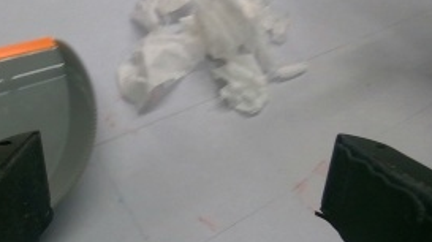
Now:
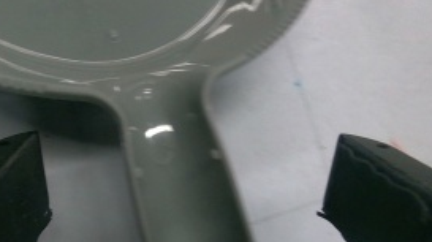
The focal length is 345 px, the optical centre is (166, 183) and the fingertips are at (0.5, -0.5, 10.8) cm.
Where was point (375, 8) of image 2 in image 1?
[169, 136]
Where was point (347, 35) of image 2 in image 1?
[152, 158]
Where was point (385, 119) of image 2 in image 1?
[190, 205]
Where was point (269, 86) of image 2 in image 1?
[100, 207]
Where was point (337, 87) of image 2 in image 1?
[151, 194]
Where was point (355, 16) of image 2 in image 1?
[155, 145]
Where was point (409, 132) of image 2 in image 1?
[212, 208]
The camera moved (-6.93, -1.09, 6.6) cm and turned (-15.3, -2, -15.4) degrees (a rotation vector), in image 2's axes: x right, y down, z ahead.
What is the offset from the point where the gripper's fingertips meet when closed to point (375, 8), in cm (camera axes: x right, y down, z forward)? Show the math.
Same point in image 1: (169, 136)
Lens distortion: small
Corrected for the turn = (169, 136) rotated by (15.3, 2, 15.4) degrees = (208, 42)
Disparity in x = 208 - 375 = -167 px
Pixels from centre = 208 - 166 = 42 px
Depth = (focal length * move right - pixels from centre * move ahead) / disparity = (345 * (-6.93) - 42 * 6.6) / (-167) = (-2390.85 - 277.2) / (-167) = -2668.05 / (-167) = 16.0 cm
Right of the camera = (x - centre x) * depth / focal length = (375 - 166) * 16.0 / 345 = 9.7 cm
Down from the camera = (y - centre y) * depth / focal length = (8 - 183) * 16.0 / 345 = -8.1 cm
From the fingertips = (right, down, depth) - fingertips = (9.7, -8.1, 16.0) - (0.5, -0.5, 10.8) = (9.2, -7.6, 5.2) cm
Between the fingers? no
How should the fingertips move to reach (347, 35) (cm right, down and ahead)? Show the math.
Same point in image 1: (152, 158)
Lens distortion: small
Corrected for the turn = (152, 158) rotated by (15.3, 2, 15.4) degrees = (184, 61)
Disparity in x = 184 - 347 = -163 px
Pixels from centre = 184 - 166 = 18 px
Depth = (focal length * move right - pixels from centre * move ahead) / disparity = (345 * (-6.93) - 18 * 6.6) / (-163) = (-2390.85 - 118.8) / (-163) = -2509.65 / (-163) = 15.4 cm
Right of the camera: about 8.2 cm
Down from the camera: about -6.7 cm
From the fingertips = (right, down, depth) - fingertips = (8.2, -6.7, 15.4) - (0.5, -0.5, 10.8) = (7.7, -6.2, 4.6) cm
Between the fingers? no
